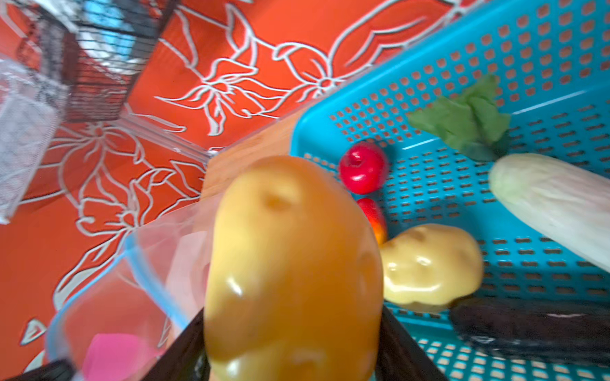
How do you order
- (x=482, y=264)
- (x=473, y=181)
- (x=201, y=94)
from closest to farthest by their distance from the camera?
1. (x=482, y=264)
2. (x=473, y=181)
3. (x=201, y=94)

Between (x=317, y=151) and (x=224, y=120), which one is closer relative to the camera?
(x=317, y=151)

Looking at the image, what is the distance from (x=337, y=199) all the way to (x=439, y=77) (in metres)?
0.207

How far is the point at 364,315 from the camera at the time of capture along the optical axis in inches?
2.98

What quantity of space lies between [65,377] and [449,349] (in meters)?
0.313

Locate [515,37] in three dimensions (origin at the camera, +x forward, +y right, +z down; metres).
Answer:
(0.183, 0.162, -0.111)

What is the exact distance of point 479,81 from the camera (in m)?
0.214

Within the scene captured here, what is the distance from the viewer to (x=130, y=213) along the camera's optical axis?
61.1 centimetres

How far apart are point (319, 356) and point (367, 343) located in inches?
0.72

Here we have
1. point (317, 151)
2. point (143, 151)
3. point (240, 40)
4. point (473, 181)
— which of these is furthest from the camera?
point (143, 151)

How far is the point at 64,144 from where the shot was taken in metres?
0.528

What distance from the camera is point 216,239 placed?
3.16 inches

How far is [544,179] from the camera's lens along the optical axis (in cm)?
17.4

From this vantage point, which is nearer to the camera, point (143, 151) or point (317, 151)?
point (317, 151)

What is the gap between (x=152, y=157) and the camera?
2.198ft

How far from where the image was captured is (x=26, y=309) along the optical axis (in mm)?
454

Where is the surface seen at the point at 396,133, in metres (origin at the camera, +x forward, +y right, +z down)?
(0.286, 0.112, -0.066)

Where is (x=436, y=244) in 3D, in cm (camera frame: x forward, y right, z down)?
(20.4, 11.2, 4.3)

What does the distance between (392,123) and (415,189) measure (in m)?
0.077

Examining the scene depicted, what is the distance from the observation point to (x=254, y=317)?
67mm

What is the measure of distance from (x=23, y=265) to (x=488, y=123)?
2.711 feet

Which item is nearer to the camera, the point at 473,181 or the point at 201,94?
the point at 473,181
